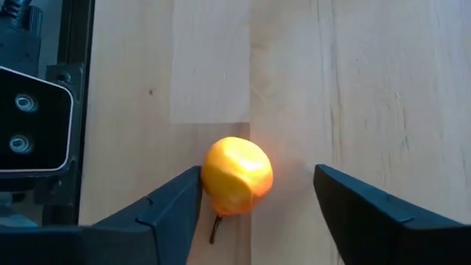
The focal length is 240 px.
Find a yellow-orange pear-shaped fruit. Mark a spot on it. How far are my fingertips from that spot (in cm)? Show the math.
Where the fingertips would meet: at (263, 172), depth ≈ 10.9 cm
Yellow-orange pear-shaped fruit: at (236, 169), depth ≈ 9.3 cm
Ahead = object depth - fingertip depth = 9.3 - 10.9 = -1.6 cm
Right of the fingertips ≈ -1.2 cm
Down from the fingertips ≈ -0.4 cm
Distance = √(ahead² + right² + down²) = √((-1.6)² + (-1.2)² + (-0.4)²) = 2.0 cm
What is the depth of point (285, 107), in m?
0.116
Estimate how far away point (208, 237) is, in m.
0.113
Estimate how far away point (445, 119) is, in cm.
10.6
